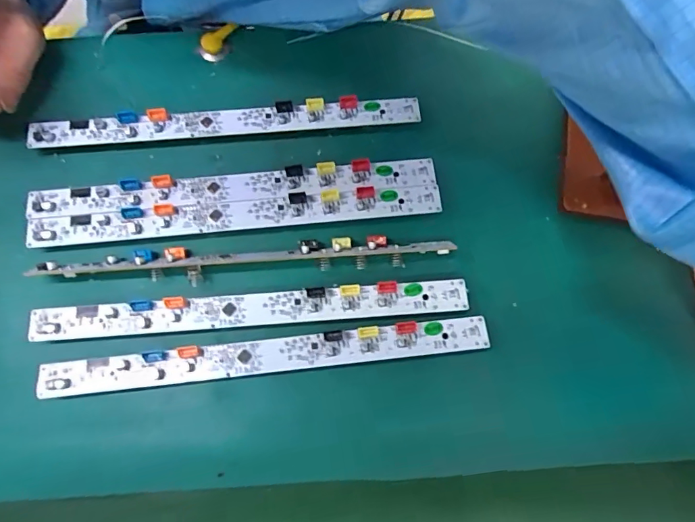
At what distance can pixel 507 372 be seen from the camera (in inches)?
13.09

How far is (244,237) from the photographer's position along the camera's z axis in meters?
0.319

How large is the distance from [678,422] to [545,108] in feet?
0.770

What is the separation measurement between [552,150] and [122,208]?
1.038 feet

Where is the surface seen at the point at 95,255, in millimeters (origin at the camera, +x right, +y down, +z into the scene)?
(-175, -4, 303)

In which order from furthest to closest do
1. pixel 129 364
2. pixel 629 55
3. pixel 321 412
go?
pixel 321 412 > pixel 129 364 > pixel 629 55

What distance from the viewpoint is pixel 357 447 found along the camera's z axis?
31.8 cm

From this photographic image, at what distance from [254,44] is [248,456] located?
305mm

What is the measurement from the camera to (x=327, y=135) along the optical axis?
0.340 metres

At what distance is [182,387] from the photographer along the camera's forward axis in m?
0.288

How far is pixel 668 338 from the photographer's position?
0.304 metres

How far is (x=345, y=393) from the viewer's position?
0.331 m

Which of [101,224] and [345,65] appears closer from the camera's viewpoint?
[101,224]

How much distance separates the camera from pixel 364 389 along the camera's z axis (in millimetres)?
335

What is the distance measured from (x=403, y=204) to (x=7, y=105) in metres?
0.292

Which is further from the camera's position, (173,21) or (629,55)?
(173,21)

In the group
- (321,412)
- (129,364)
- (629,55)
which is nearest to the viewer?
(629,55)

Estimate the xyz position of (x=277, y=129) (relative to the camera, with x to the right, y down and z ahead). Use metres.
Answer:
(-0.053, -0.099, 0.329)

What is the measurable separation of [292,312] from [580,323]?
8.14 inches

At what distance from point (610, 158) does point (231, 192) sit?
0.774 ft

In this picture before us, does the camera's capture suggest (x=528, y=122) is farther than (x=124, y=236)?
Yes

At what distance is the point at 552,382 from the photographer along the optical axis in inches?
12.64

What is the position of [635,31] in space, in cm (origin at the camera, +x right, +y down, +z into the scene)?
(11.1, -8.8, 17.1)
